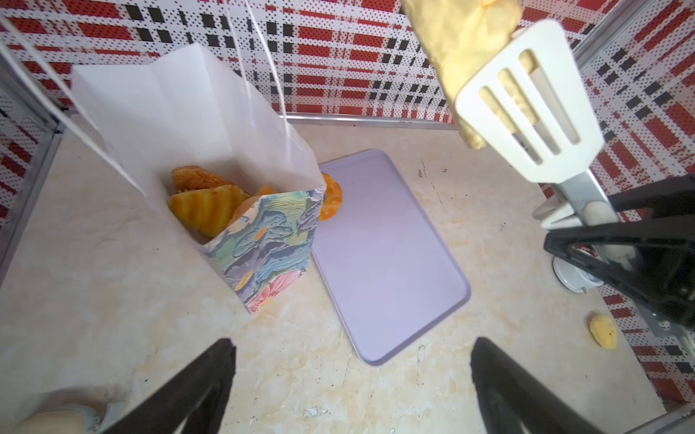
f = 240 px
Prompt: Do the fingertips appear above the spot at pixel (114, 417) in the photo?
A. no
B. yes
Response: B

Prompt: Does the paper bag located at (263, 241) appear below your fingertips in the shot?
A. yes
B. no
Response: B

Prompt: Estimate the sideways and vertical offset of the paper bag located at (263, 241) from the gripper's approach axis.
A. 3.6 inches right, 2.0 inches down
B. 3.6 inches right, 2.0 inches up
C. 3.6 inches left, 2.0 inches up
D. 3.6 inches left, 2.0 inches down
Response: D

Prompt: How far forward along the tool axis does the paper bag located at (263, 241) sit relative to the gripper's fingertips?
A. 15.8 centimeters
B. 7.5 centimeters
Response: A

